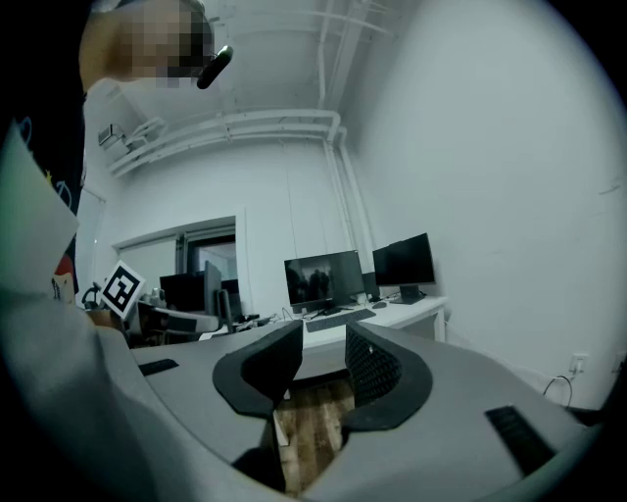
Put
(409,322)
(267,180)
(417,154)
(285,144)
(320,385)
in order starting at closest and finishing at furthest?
(409,322)
(417,154)
(320,385)
(267,180)
(285,144)

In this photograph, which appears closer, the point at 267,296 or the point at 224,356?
the point at 224,356

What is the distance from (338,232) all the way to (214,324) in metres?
1.41

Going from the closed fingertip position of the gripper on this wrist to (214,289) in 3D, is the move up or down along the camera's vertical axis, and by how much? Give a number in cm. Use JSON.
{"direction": "down", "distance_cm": 16.5}

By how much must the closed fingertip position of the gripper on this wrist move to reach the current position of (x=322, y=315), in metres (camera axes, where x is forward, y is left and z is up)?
(0.946, -0.028, -0.440)

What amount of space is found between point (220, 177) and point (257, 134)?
67.3 cm

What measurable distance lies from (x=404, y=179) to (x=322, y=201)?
2.741 feet

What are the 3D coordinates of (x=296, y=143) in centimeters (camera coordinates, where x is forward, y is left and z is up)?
(170.4, 31.2, 139.6)

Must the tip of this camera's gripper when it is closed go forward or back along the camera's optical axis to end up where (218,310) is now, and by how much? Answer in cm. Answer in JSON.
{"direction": "forward", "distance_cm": 58.5}

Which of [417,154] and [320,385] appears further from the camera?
[320,385]

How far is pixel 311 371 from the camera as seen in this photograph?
1.16 meters

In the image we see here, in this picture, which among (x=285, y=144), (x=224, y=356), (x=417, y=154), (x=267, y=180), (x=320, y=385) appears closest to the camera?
(x=224, y=356)

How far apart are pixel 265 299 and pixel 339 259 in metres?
0.76

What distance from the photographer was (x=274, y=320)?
1113 mm

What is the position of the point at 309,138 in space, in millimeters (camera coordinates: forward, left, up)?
(1743, 148, 1506)

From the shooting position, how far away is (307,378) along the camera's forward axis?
1137 mm

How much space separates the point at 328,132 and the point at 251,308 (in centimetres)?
212.9

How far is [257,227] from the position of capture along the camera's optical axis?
54.68 inches

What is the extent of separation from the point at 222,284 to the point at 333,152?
207.7 centimetres

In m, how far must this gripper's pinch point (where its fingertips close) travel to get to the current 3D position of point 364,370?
0.05

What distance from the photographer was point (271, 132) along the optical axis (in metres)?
1.50

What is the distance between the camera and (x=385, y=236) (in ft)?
4.88

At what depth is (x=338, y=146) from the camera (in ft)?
5.81

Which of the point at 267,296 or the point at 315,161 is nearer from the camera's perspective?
the point at 267,296

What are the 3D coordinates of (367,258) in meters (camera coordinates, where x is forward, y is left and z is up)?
(1.441, -0.479, -0.091)

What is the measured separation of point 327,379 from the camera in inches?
45.50

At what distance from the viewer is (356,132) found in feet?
5.63
